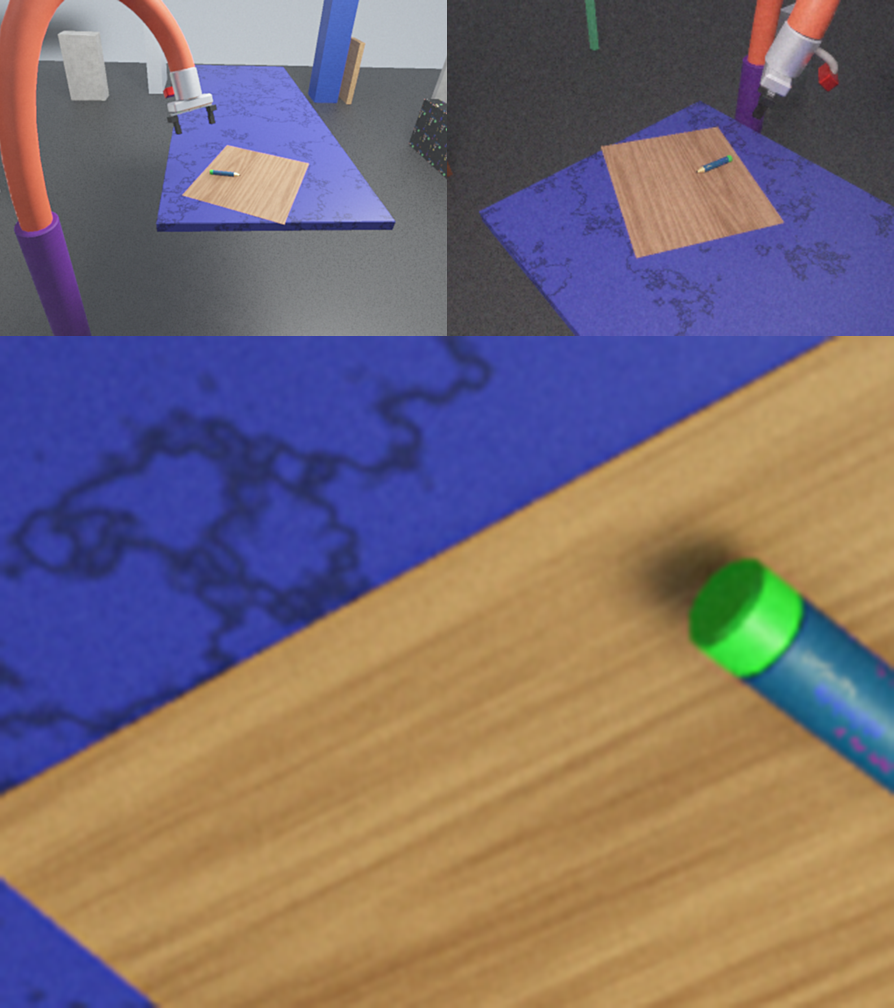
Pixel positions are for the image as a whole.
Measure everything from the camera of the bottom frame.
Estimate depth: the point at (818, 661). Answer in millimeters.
The camera is 231 millimeters from the point at (818, 661).
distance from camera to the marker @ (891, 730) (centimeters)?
It's roughly 23.8 centimeters from the lens.
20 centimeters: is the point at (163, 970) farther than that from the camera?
yep
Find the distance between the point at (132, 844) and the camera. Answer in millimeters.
About 275 millimeters.
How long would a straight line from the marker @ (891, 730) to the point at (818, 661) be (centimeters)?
Straight line: 1.7 centimeters.
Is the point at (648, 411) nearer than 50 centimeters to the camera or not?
yep
